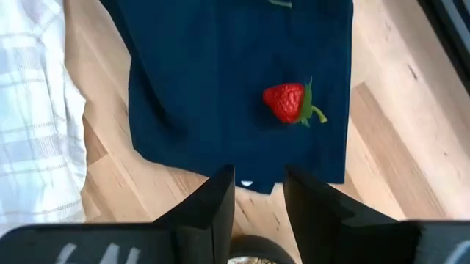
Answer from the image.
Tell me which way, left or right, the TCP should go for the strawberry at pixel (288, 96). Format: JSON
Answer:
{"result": "right"}
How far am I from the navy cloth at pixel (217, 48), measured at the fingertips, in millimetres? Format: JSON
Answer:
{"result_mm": 137}
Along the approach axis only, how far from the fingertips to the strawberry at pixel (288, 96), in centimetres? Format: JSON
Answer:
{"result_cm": 9}
